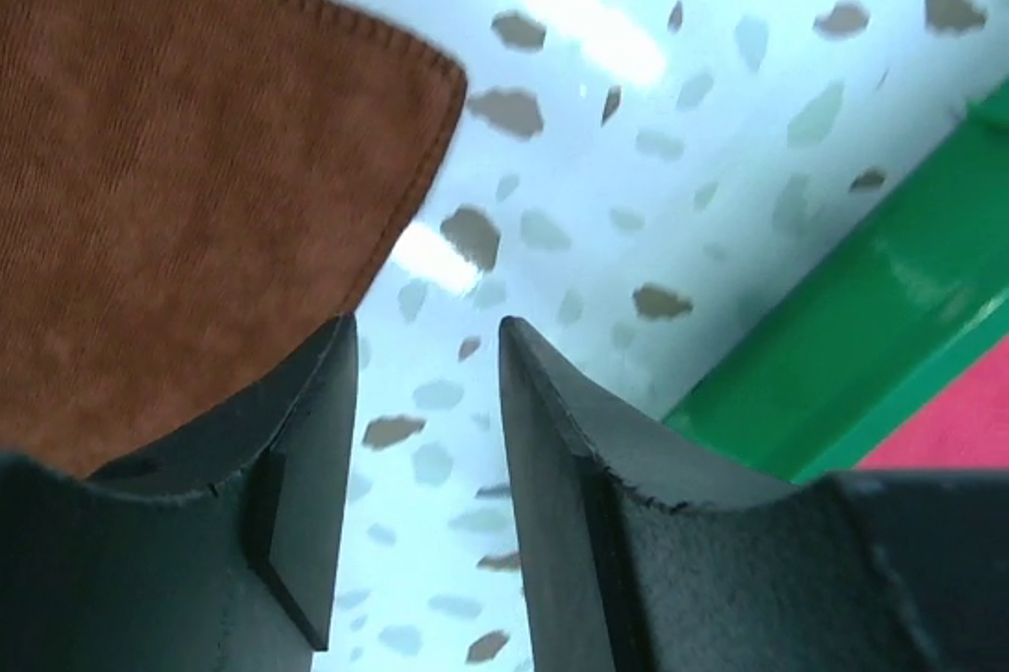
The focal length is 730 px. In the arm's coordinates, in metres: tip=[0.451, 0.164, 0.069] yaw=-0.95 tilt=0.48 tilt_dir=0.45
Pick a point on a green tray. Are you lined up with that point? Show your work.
Green tray: pixel (904, 305)
Where the gripper would land: (409, 229)
Gap right in the picture ≈ 0.119 m
Gap up in the picture ≈ -0.008 m
Picture right, in the arm's axes = (cos(yaw), sin(yaw)) = (cos(-0.95), sin(-0.95)) = (0.582, -0.813)
Picture up, in the arm's axes = (-sin(yaw), cos(yaw)) = (0.813, 0.582)
Move = gap right × picture right + gap up × picture up = 0.119 × (0.582, -0.813) + (-0.008) × (0.813, 0.582) = (0.063, -0.101) m
New position = tip + move = (0.451, 0.164) + (0.063, -0.101) = (0.514, 0.063) m
Length of the move = √(0.063² + (-0.101)²) = 0.119 m
Lined up (within 0.02 m)? 0.119 ≥ 0.02, so no
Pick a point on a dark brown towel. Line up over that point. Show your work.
Dark brown towel: pixel (124, 159)
Where the gripper would land: (409, 229)
Gap right in the picture ≈ -0.073 m
Gap up in the picture ≈ 0.024 m
Picture right, in the arm's axes = (cos(yaw), sin(yaw)) = (cos(-0.95), sin(-0.95)) = (0.582, -0.813)
Picture up, in the arm's axes = (-sin(yaw), cos(yaw)) = (0.813, 0.582)
Move = gap right × picture right + gap up × picture up = -0.073 × (0.582, -0.813) + 0.024 × (0.813, 0.582) = (-0.023, 0.073) m
New position = tip + move = (0.451, 0.164) + (-0.023, 0.073) = (0.428, 0.237) m
Length of the move = √((-0.023)² + 0.073²) = 0.077 m
Lined up before the move (within 0.02 m)? 0.077 ≥ 0.02, so no
